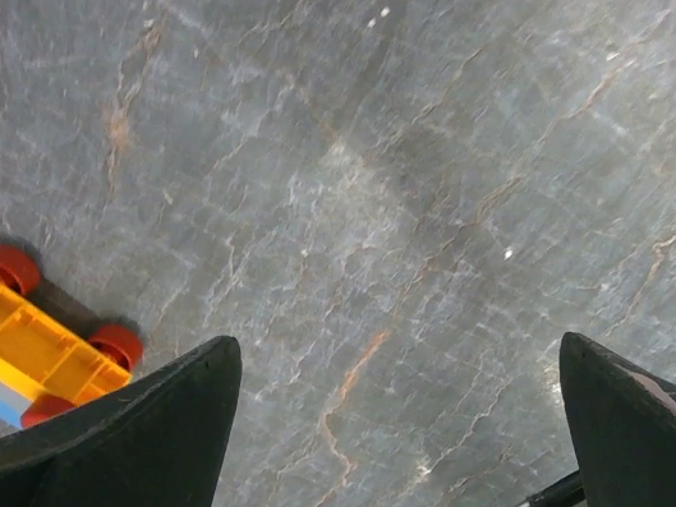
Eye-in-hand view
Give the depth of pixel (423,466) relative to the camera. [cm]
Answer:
That's 35.0 cm.
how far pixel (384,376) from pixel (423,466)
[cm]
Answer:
Roughly 7.8 cm.
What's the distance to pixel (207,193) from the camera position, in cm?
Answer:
Estimated at 28.4 cm.
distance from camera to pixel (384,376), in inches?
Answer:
Its depth is about 12.7 in.
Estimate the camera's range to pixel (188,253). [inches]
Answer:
I'd say 11.8 in.
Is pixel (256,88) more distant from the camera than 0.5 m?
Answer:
no
